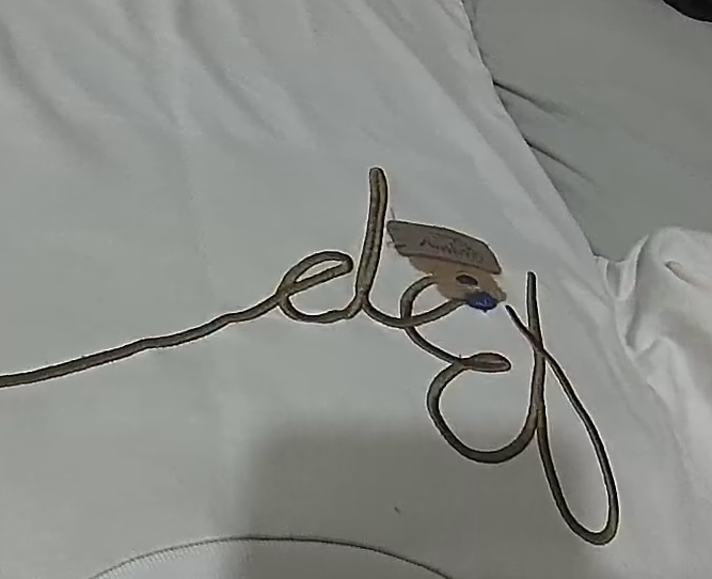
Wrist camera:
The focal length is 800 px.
[request] Is point (x=251, y=93) more in the foreground than the point near (x=667, y=110)?
[reply] yes
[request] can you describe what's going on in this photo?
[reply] it's a close-up of a white garment, probably a t-shirt, with a dark looping line like cursive writing printed on it. there's also a small brown printed figure that seems to be wearing a cap. some grey fabric shows in the top right corner.
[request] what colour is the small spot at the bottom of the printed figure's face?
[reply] it's blue.
[request] Give me the direct distance from point (x=629, y=186) to the point near (x=667, y=110). [cm]
[reply] 7.5 cm
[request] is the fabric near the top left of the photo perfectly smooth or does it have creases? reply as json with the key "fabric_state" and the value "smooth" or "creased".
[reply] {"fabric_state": "creased"}
